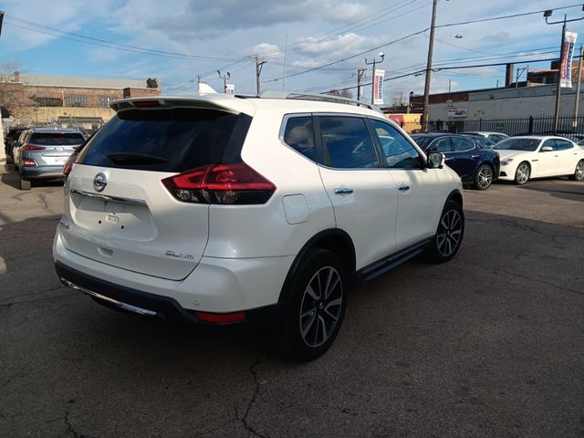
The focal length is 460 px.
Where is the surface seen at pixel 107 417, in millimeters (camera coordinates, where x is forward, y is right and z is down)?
(2641, -1066, 1145)

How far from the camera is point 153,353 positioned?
3.38m

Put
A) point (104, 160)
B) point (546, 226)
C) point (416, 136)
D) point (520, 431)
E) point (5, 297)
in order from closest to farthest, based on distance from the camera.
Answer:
point (520, 431)
point (104, 160)
point (5, 297)
point (546, 226)
point (416, 136)

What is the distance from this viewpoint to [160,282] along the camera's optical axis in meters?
2.70

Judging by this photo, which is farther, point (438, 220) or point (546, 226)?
point (546, 226)

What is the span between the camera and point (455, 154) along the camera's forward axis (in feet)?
41.4

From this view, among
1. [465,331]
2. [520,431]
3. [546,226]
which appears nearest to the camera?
[520,431]

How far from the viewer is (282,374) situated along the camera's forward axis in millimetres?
3107

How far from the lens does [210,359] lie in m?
3.30

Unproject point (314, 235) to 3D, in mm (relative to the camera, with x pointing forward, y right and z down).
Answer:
(3018, 147, 111)

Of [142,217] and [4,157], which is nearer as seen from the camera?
[142,217]

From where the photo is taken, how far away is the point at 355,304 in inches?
171

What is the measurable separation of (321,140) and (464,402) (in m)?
1.98

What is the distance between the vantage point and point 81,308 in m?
4.16

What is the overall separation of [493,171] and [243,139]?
1189cm

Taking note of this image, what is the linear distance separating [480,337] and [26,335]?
11.9ft

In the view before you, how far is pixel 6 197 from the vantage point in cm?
1127

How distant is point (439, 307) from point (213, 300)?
250 centimetres

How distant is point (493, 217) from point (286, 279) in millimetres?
6865

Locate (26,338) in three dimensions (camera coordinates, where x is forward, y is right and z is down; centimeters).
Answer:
(361, -209, 95)

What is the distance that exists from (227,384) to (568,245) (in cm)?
561

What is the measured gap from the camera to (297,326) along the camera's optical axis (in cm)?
302

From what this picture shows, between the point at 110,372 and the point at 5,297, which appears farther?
the point at 5,297
